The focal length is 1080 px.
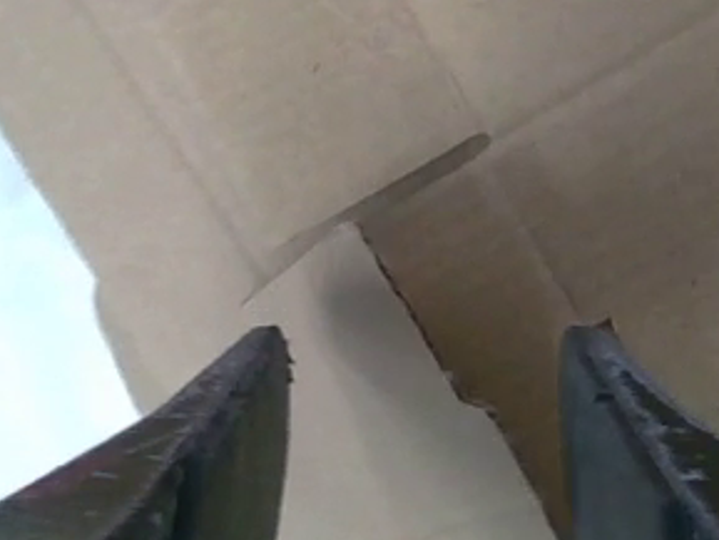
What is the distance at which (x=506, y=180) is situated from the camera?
160 mm

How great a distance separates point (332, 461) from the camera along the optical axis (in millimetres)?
184

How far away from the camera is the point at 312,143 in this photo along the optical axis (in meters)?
0.174

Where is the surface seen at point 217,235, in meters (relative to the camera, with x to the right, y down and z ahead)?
(-0.024, -0.006, 0.186)

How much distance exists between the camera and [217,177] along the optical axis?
18.3 cm

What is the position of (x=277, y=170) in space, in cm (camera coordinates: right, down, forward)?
(-1.3, -1.7, 17.8)

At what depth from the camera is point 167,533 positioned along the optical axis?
8.7 cm

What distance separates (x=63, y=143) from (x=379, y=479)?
0.082 meters

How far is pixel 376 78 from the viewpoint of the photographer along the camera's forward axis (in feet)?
0.545

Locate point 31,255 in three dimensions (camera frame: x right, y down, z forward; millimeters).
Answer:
(-65, -3, 222)

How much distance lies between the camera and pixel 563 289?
15.9 centimetres

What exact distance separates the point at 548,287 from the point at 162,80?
7.5cm

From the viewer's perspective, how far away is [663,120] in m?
0.147

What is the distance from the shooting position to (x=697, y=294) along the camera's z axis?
0.150 meters

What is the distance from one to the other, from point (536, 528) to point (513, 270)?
41mm

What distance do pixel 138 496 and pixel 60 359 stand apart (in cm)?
14.1

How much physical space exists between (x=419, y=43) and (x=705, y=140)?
4.5 centimetres
